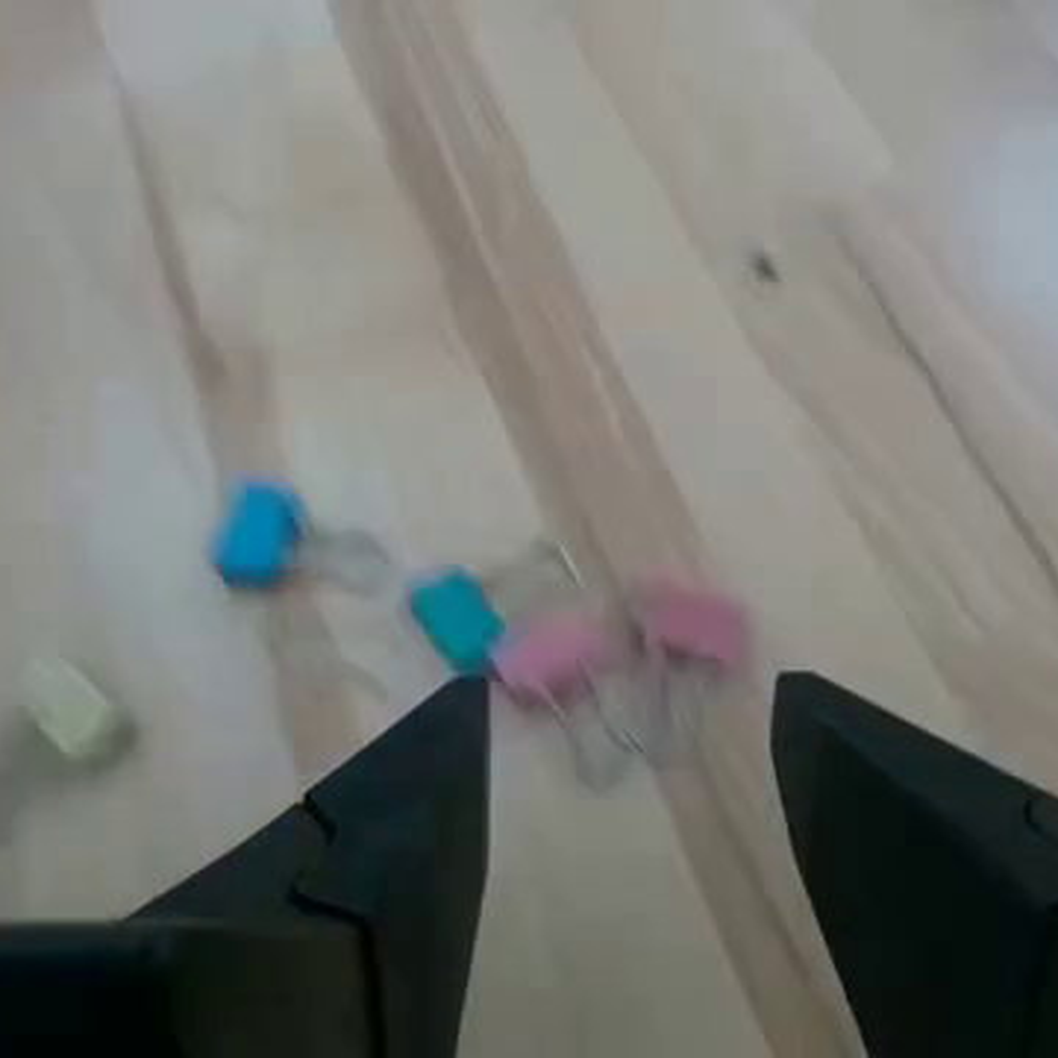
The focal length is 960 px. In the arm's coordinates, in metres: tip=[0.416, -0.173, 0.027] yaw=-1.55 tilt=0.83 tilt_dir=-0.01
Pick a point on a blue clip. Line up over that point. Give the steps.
Blue clip: pixel (265, 524)
Spot straight below the gripper: (599, 775)
Gap right in the image ≈ -0.053 m
Gap up in the image ≈ 0.038 m
Image right, in the arm's axes = (cos(yaw), sin(yaw)) = (cos(-1.55), sin(-1.55)) = (0.021, -1.000)
Image up, in the arm's axes = (-sin(yaw), cos(yaw)) = (1.000, 0.021)
Move = gap right * image right + gap up * image up = -0.053 * (0.021, -1.000) + 0.038 * (1.000, 0.021) = (0.037, 0.054) m
Goal = tip + move = (0.416, -0.173) + (0.037, 0.054) = (0.453, -0.119) m
Distance to move = sqrt(0.037^2 + 0.054^2) = 0.065 m
Lined up before the move (within 0.02 m)? 0.065 >= 0.02, so no
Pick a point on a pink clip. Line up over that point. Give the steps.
Pink clip: pixel (689, 618)
Spot straight below the gripper: (599, 775)
Gap right in the image ≈ 0.015 m
Gap up in the image ≈ 0.025 m
Image right, in the arm's axes = (cos(yaw), sin(yaw)) = (cos(-1.55), sin(-1.55)) = (0.021, -1.000)
Image up, in the arm's axes = (-sin(yaw), cos(yaw)) = (1.000, 0.021)
Move = gap right * image right + gap up * image up = 0.015 * (0.021, -1.000) + 0.025 * (1.000, 0.021) = (0.025, -0.014) m
Goal = tip + move = (0.416, -0.173) + (0.025, -0.014) = (0.441, -0.187) m
Distance to move = sqrt(0.025^2 + (-0.014)^2) = 0.029 m
Lined up before the move (within 0.02 m)? 0.029 >= 0.02, so no
